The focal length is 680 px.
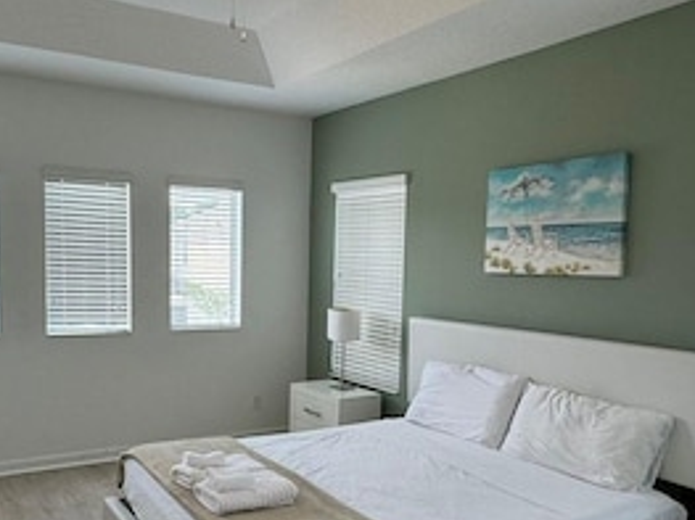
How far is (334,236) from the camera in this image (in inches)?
226

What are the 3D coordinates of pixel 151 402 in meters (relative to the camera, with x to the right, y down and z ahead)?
(-1.55, 1.14, 5.16)

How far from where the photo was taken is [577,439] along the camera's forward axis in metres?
3.31

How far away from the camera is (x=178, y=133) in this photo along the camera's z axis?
526 centimetres

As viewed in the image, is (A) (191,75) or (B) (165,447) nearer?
(B) (165,447)

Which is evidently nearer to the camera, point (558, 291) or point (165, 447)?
point (165, 447)

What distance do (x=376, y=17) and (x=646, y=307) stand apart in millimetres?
2082

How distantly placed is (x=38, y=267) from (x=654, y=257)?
3884 mm

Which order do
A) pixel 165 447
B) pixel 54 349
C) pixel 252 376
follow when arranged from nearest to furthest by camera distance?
pixel 165 447 → pixel 54 349 → pixel 252 376

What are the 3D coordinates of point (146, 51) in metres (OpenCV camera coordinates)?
(-1.26, -1.26, 4.32)

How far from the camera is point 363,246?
5448mm

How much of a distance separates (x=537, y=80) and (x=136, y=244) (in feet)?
9.82

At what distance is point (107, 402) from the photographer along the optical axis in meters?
4.96

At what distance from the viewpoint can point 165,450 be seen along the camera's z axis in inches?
130

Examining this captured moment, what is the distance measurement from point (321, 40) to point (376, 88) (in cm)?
75

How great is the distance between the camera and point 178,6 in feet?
13.5

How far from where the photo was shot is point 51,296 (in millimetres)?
4748

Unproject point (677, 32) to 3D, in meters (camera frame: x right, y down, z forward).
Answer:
(1.54, -1.04, 3.43)

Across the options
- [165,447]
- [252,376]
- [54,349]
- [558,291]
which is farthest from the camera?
[252,376]

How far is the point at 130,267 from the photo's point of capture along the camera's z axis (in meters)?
5.07

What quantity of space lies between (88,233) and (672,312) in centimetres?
381

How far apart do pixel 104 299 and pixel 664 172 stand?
3.75m
